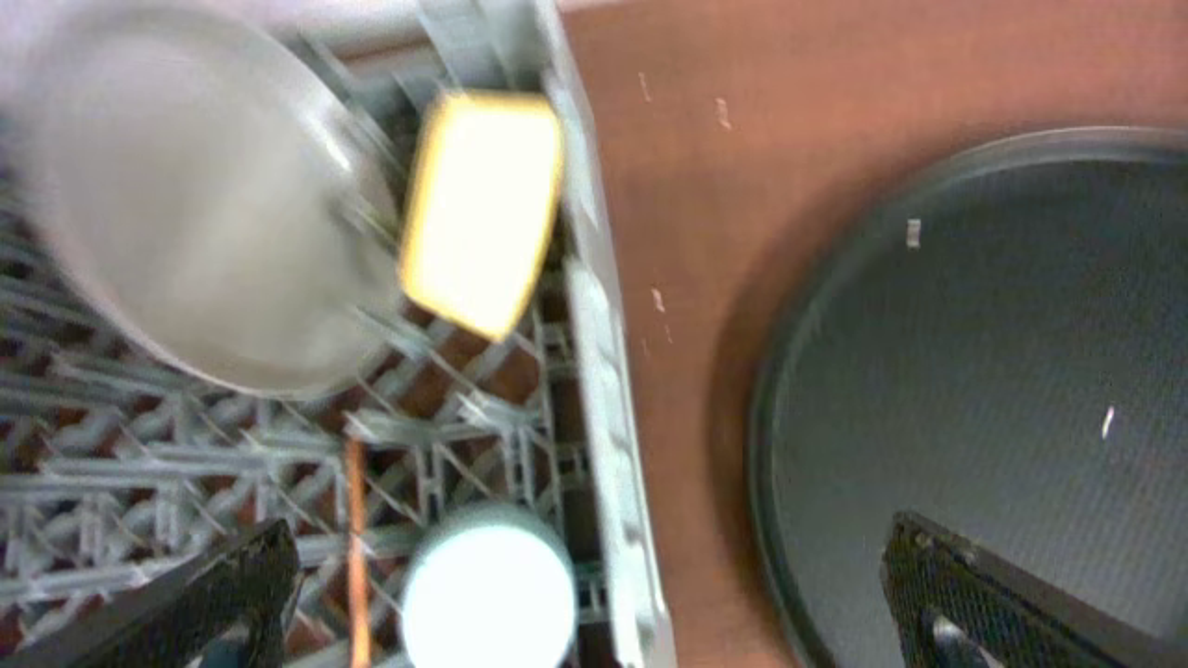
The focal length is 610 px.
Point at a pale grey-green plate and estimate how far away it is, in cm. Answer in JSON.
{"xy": [188, 225], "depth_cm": 27.6}
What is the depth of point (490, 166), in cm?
25.9
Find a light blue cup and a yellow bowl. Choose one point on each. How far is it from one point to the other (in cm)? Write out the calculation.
Light blue cup: at (485, 592), depth ≈ 21.1 cm
Yellow bowl: at (483, 205), depth ≈ 26.0 cm
Gap in the image plane ≈ 14.7 cm
Depth gap = 26.0 - 21.1 = 4.9 cm
Distance = √(gap in the image plane² + depth gap²) = √(14.7² + 4.9²) = 15.5 cm
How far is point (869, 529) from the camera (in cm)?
30.6
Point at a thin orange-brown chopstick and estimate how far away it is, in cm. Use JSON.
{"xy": [353, 539], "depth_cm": 32.7}
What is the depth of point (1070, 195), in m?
0.330
